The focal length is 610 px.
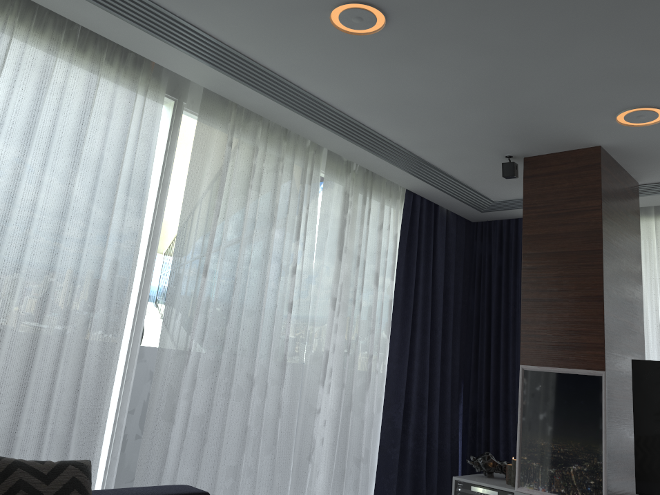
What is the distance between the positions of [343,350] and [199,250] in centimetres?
140

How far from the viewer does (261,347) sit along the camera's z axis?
12.6 feet

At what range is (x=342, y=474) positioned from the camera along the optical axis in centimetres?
427

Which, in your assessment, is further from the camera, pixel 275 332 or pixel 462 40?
pixel 275 332

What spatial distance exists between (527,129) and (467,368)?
2.65m

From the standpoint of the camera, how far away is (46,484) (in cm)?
213

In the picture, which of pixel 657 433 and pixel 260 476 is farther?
pixel 260 476

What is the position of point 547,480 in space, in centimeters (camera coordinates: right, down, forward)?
(121, 129, 350)

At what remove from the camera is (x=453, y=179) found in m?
4.60

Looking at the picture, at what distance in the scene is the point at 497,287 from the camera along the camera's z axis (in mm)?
5499

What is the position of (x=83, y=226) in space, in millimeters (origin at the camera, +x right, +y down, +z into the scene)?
(-1211, -107, 3010)

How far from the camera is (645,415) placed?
3.41 meters

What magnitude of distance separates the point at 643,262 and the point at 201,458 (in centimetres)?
364

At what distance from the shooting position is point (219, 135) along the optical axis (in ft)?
11.9

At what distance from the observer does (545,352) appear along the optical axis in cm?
368

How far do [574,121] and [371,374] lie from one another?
2.31m

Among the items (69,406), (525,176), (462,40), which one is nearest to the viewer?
(462,40)

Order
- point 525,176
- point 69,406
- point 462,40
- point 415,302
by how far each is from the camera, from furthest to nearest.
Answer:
point 415,302 → point 525,176 → point 69,406 → point 462,40

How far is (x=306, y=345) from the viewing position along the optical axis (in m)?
4.08

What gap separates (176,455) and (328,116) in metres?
2.09

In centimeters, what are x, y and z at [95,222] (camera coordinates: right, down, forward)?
(-118, -13, 309)

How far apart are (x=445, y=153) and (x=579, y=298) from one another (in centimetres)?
126

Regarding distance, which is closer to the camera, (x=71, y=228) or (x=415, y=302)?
(x=71, y=228)
